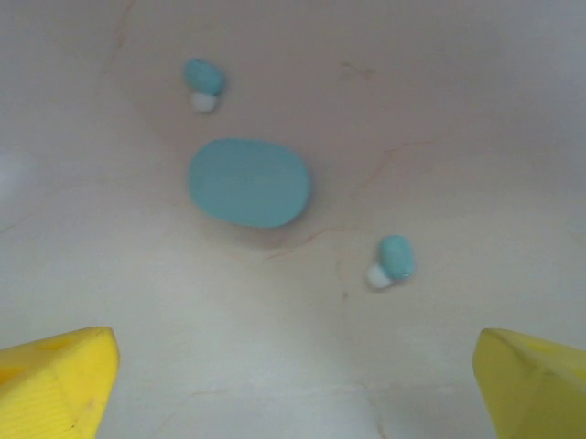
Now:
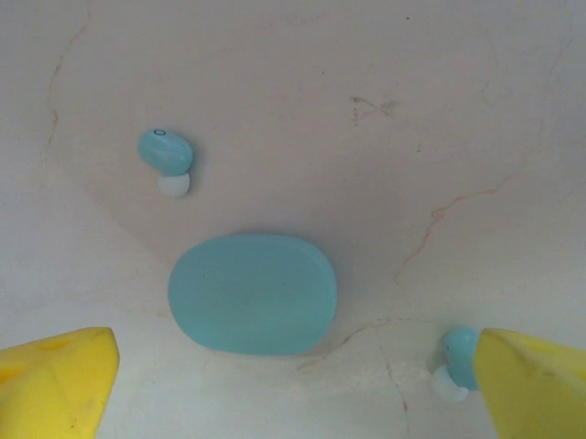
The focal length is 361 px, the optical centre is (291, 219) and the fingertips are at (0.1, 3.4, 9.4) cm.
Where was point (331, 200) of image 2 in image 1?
[316, 130]
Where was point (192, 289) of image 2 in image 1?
[207, 168]
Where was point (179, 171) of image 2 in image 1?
[209, 93]
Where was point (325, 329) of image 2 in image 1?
[298, 211]
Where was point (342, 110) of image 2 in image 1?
[335, 69]
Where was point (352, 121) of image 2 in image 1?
[340, 78]
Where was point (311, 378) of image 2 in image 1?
[279, 265]
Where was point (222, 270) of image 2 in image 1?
[231, 157]
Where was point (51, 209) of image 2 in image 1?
[100, 112]
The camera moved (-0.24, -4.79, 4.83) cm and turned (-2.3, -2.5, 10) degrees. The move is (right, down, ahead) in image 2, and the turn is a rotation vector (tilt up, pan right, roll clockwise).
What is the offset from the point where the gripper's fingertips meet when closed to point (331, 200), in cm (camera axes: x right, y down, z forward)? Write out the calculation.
Match in image 1: (316, 130)
Lens distortion: small
Without the rotation = (316, 130) rotated by (2.3, 2.5, -10) degrees = (315, 110)
Parallax in y = 110 − 200 = -90 px
Pixels from centre = 110 − 219 = -109 px
Depth = (focal length × move down − pixels from centre × move ahead) / parallax = (361 × (-4.79) − (-109) × 4.83) / (-90) = (-1729.19 − (-526.47)) / (-90) = -1202.72 / (-90) = 13.4 cm
Right of the camera = (x − centre x) × depth / focal length = (331 − 291) × 13.4 / 361 = 1.5 cm
Down from the camera = (y − centre y) × depth / focal length = (200 − 219) × 13.4 / 361 = -0.7 cm
Offset = (right, down, depth) − fingertips = (1.5, -0.7, 13.4) − (0.1, 3.4, 9.4) = (1.4, -4.1, 4.0) cm
Between the fingers? no
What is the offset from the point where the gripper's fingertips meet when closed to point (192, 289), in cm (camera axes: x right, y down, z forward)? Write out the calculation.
Match in image 1: (207, 168)
Lens distortion: small
Without the rotation = (207, 168) rotated by (2.3, 2.5, -10) degrees = (214, 168)
Parallax in y = 168 − 289 = -121 px
Pixels from centre = 168 − 219 = -51 px
Depth = (focal length × move down − pixels from centre × move ahead) / parallax = (361 × (-4.79) − (-51) × 4.83) / (-121) = (-1729.19 − (-246.33)) / (-121) = -1482.86 / (-121) = 12.3 cm
Right of the camera = (x − centre x) × depth / focal length = (192 − 291) × 12.3 / 361 = -3.4 cm
Down from the camera = (y − centre y) × depth / focal length = (289 − 219) × 12.3 / 361 = 2.4 cm
Offset = (right, down, depth) − fingertips = (-3.4, 2.4, 12.3) − (0.1, 3.4, 9.4) = (-3.5, -1.0, 2.9) cm
Between the fingers? no
